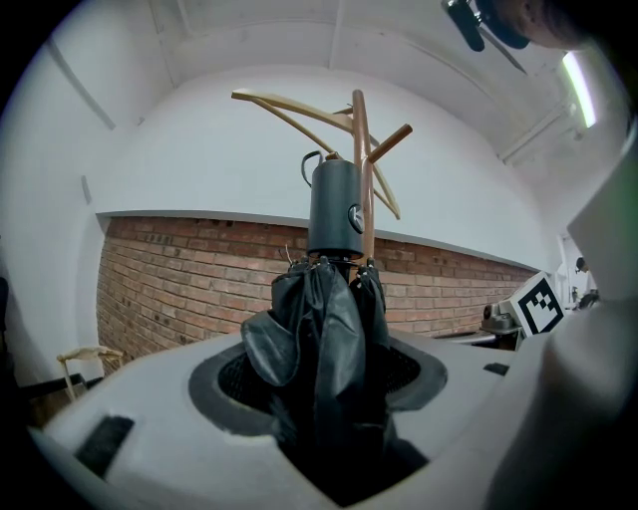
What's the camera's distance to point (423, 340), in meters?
Close to 0.070 meters.
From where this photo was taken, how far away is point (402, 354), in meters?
0.062 meters or so.
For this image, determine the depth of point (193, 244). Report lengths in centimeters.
That's 60.0 centimeters.
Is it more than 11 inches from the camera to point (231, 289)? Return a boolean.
true
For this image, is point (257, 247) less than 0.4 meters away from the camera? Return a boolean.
false
